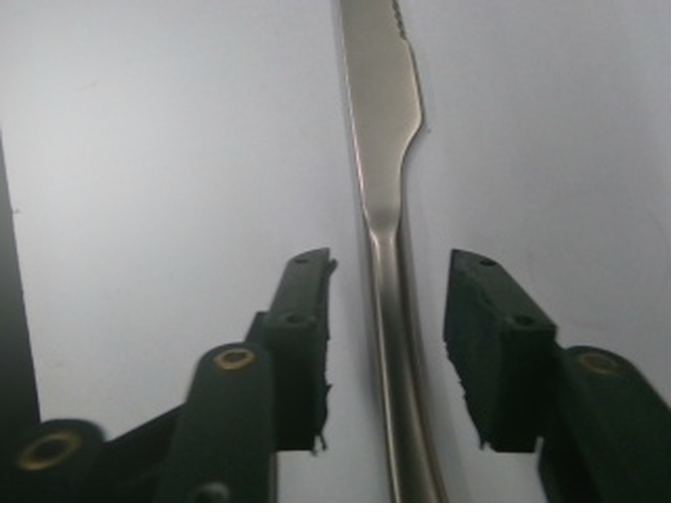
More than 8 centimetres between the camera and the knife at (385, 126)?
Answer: yes
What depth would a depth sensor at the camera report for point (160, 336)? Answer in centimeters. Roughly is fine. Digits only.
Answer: 13
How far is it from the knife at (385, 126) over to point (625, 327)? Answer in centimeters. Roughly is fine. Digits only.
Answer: 9
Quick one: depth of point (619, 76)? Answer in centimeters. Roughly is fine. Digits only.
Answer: 13
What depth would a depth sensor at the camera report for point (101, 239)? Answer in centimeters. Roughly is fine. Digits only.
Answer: 14
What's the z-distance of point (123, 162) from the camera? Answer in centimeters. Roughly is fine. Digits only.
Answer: 14
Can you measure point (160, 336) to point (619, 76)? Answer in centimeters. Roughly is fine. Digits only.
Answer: 16
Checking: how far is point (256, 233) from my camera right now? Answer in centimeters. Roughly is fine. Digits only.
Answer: 14
